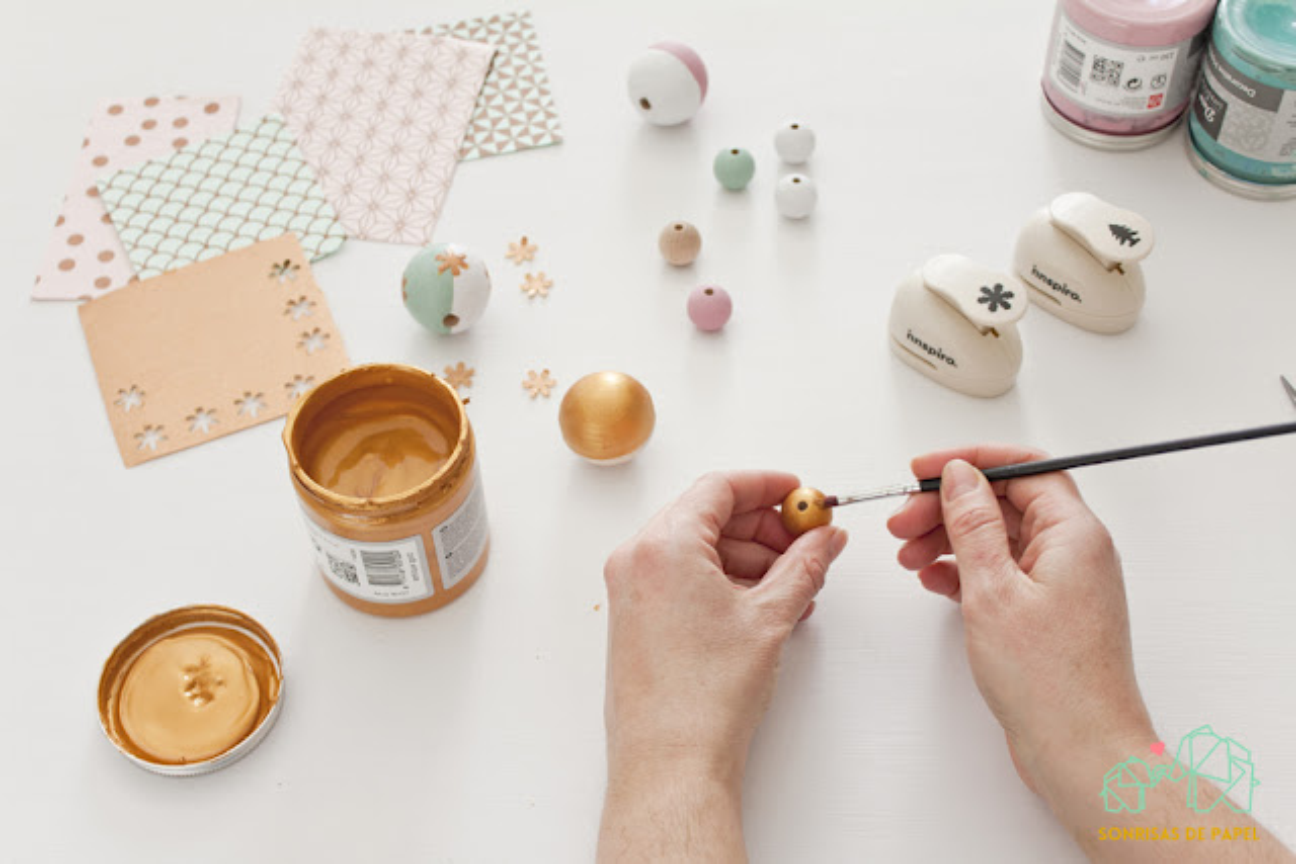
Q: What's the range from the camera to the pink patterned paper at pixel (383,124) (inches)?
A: Estimated at 36.7 in.
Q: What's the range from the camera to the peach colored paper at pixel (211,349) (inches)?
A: Estimated at 33.4 in.
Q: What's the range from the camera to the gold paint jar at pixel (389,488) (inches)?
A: Estimated at 29.2 in.
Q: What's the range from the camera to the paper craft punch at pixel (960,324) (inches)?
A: Estimated at 31.8 in.
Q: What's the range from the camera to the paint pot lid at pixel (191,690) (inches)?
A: Estimated at 29.2 in.
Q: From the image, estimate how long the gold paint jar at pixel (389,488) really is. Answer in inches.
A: I'd say 3.7 in.
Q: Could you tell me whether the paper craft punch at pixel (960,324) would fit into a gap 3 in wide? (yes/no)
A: yes
